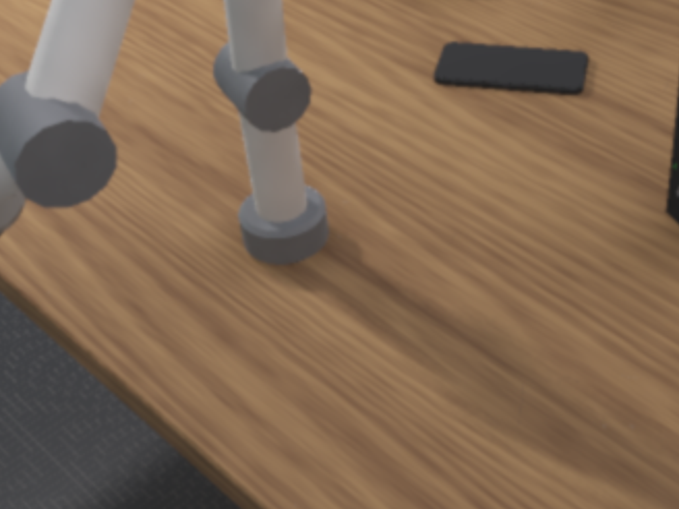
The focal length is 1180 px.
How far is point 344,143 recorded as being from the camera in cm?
106.0

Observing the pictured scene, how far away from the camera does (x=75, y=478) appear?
1.630 meters

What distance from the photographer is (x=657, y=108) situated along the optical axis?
41.64 inches

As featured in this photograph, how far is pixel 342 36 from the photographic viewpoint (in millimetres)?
1199

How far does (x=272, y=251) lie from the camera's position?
93.3 centimetres

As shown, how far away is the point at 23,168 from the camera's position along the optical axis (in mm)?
608

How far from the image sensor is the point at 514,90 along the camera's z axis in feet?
3.597
